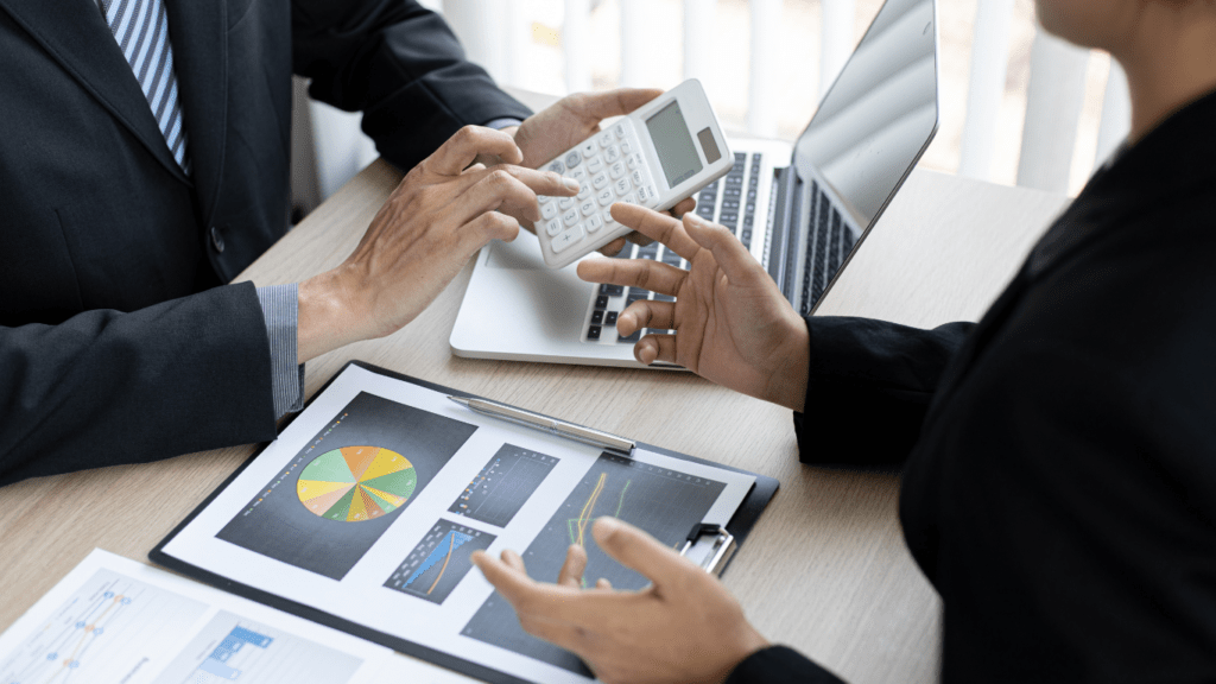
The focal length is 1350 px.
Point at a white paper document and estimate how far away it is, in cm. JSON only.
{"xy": [431, 511], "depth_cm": 80.5}
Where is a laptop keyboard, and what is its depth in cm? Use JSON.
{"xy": [713, 208], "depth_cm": 106.1}
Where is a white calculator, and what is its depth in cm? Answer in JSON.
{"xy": [634, 171], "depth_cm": 97.2}
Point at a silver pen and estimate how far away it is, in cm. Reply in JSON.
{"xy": [548, 424], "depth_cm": 85.4}
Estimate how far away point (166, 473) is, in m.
0.848
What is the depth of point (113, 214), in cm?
102.7
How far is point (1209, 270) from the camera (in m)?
0.589
